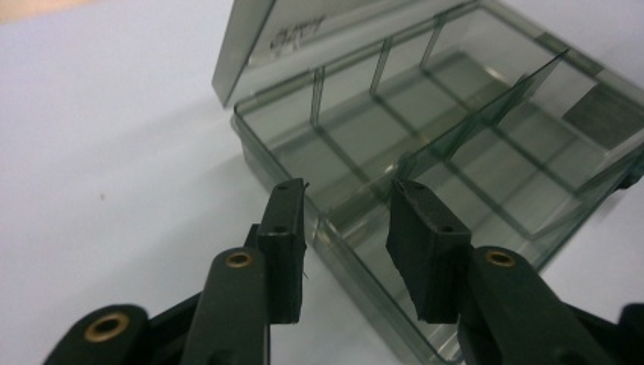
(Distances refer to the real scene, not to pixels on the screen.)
Any idea how far point (x=480, y=163) is from point (x=359, y=195)? approximately 8.0 cm
Any idea how far point (x=339, y=140) is from point (x=576, y=155)? approximately 15.2 cm
Any idea how far point (x=342, y=46) is from point (x=32, y=178)? approximately 17.3 cm
What is the depth value of point (x=342, y=46)? approximately 18.0 cm
Okay, point (x=476, y=25) versus point (x=480, y=163): which one's closer to the camera? point (x=480, y=163)
What's the z-distance of point (x=576, y=155) from the camera? approximately 20.7 cm
Tell me the distance between the camera and point (x=359, y=195). approximately 17.3 cm
